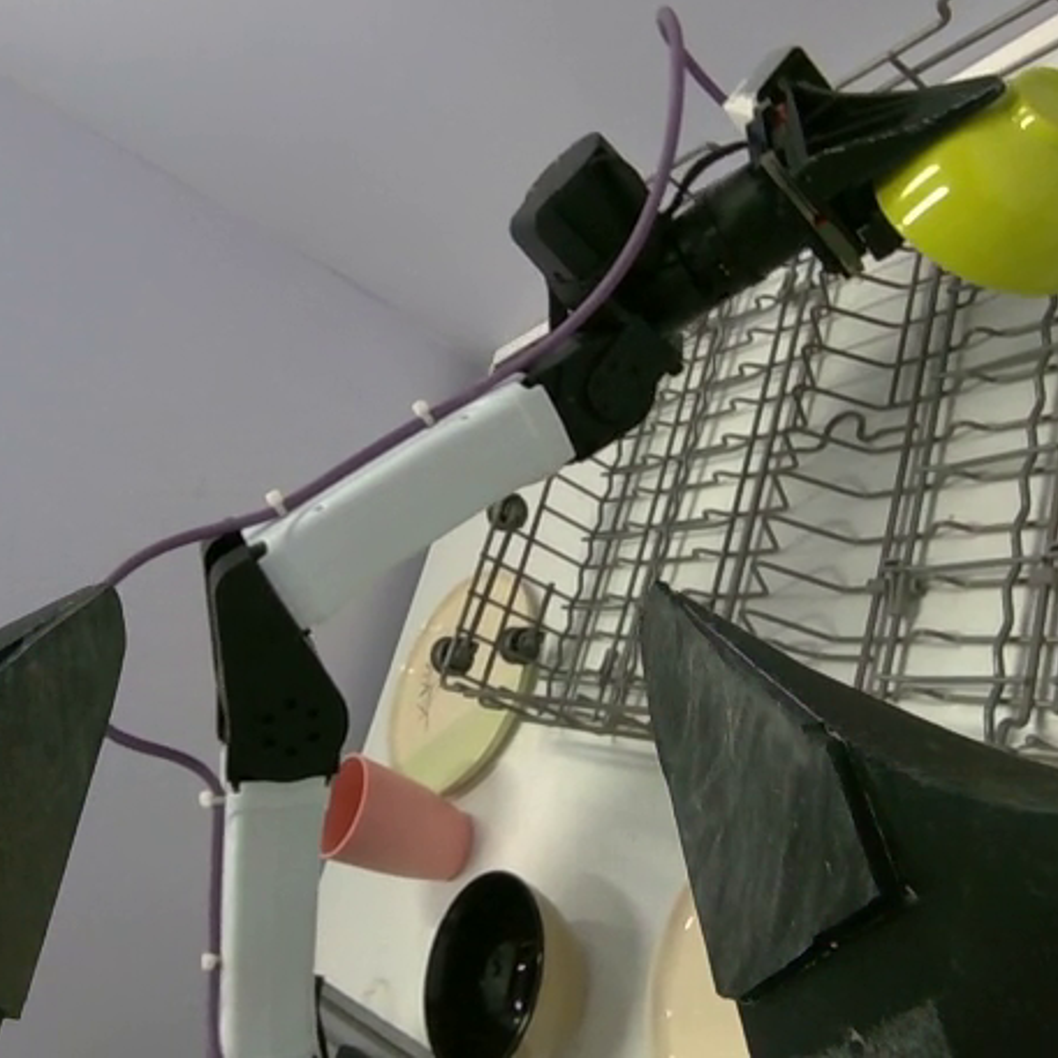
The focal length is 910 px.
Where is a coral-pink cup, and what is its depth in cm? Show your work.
Pixel: (394, 827)
Opposite edges: (386, 874), (411, 780)
Apparent span = √((411 - 386)² + (874 - 780)²) = 97 px
Actual span ≈ 6.9 cm
Depth = focal length · actual span / apparent span = 910 · 6.9 / 97 = 64.7 cm
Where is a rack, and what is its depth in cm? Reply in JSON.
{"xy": [878, 473], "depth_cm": 51.0}
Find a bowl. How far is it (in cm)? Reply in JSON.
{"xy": [508, 966], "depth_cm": 56.0}
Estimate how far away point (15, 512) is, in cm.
85.7
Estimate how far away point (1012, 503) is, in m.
0.432
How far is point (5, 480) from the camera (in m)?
0.858
